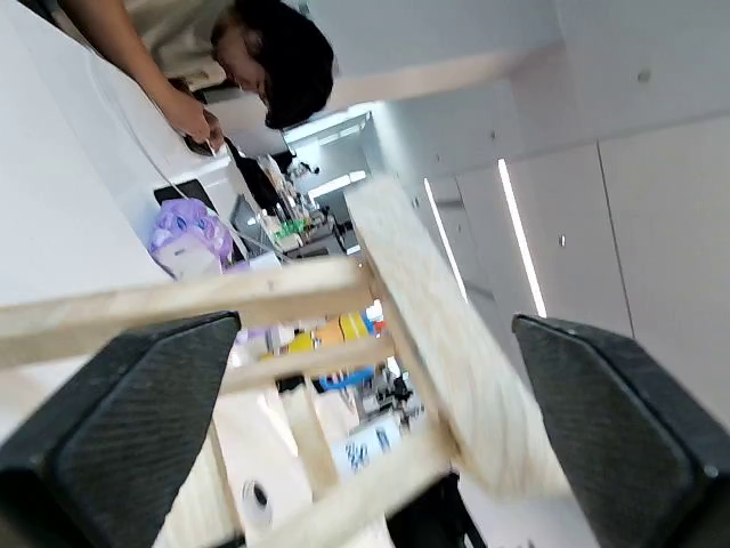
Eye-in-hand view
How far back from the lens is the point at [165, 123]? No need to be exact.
70 cm

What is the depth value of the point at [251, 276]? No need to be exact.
13 cm

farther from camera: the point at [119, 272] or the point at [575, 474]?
The point at [119, 272]

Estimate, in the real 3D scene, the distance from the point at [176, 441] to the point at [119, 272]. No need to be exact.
33 cm

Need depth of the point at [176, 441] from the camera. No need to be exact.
7 cm

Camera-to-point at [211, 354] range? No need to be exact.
8 cm

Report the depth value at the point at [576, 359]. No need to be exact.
7 cm

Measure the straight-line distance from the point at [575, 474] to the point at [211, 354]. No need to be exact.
9 cm

